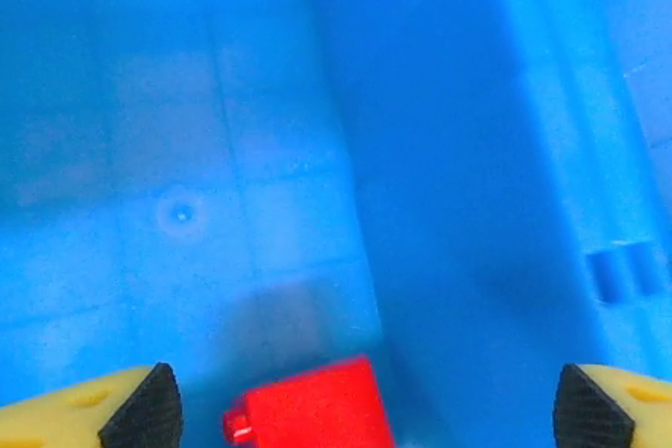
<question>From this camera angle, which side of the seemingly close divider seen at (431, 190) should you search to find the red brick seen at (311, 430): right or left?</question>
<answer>Left</answer>
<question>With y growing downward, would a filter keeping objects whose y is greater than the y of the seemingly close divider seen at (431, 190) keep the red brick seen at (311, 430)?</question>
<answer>Yes</answer>
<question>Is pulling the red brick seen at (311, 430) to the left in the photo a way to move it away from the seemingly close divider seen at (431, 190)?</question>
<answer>Yes</answer>
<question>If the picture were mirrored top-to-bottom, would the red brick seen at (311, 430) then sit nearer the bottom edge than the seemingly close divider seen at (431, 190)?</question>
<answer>No</answer>
